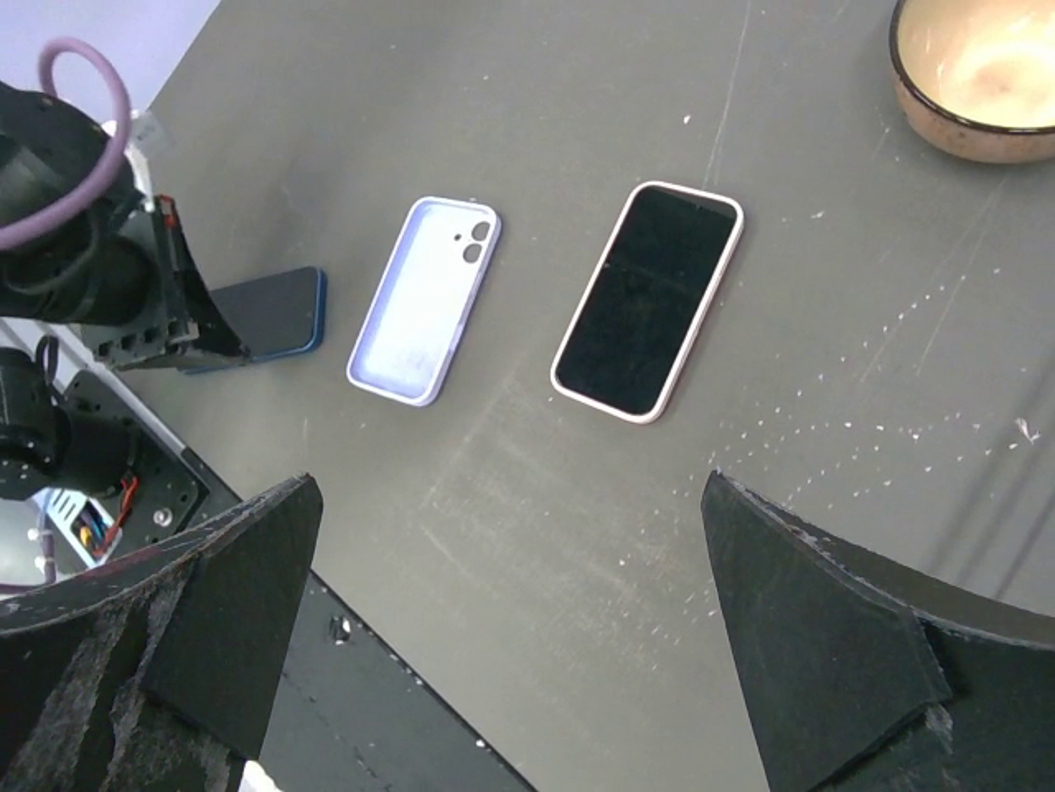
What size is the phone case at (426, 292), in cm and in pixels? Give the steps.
True size ≈ 15.4 cm
Opposite edges: (385, 395), (463, 202)
Size in pixels = √((463 - 385)² + (395 - 202)²) = 208 px
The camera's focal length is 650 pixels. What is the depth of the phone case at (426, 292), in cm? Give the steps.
Distance from the camera = focal length · true size / size in pixels = 650 · 15.4 / 208 = 48.1 cm
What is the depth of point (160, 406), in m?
0.542
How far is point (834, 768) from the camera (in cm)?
8.9
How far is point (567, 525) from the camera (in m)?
0.397
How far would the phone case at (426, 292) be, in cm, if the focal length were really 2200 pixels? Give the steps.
Distance from the camera = focal length · true size / size in pixels = 2200 · 15.4 / 208 = 162.9 cm
